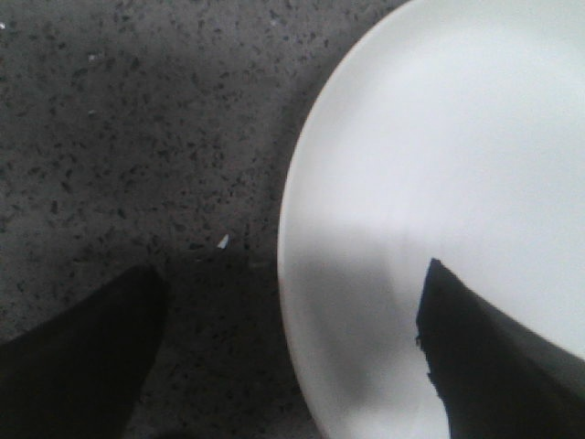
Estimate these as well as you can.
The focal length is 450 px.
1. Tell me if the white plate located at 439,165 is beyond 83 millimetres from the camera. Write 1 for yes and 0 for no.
1
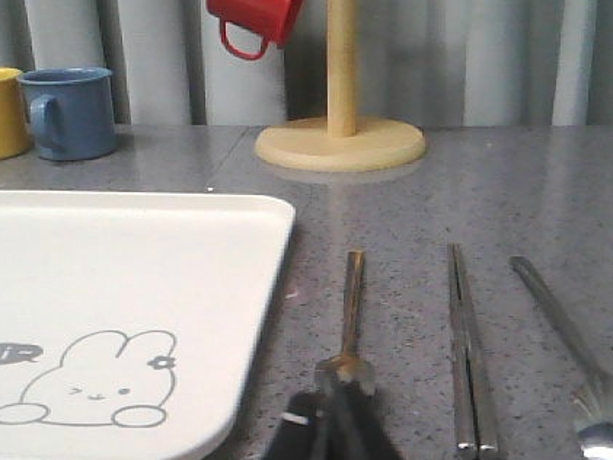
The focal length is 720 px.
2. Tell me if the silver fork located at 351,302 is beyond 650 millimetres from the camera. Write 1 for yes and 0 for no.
0
